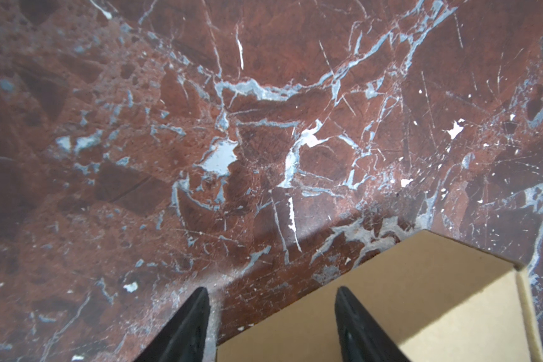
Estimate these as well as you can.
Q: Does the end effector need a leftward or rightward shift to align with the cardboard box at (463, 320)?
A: Right
